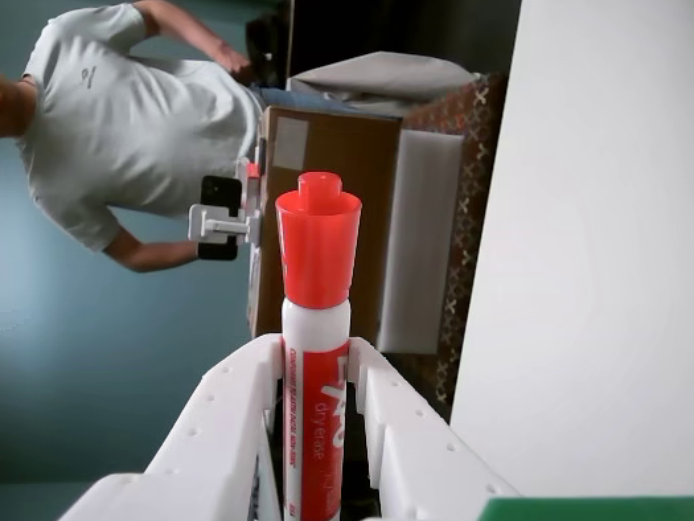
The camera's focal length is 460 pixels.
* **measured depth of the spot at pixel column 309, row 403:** 14.2 centimetres.
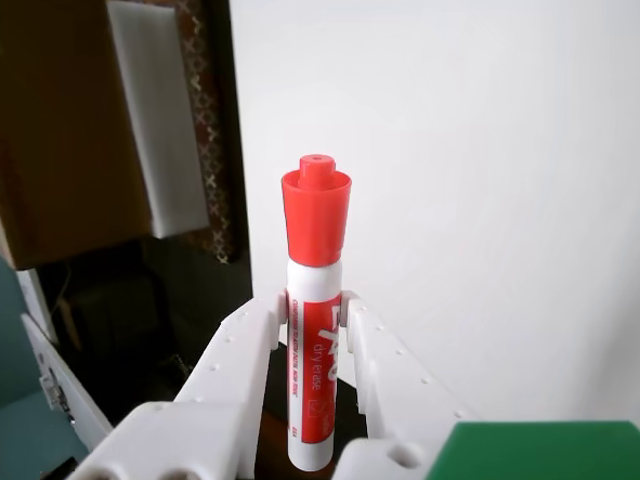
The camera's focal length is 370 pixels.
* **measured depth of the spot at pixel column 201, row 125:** 83.1 centimetres.
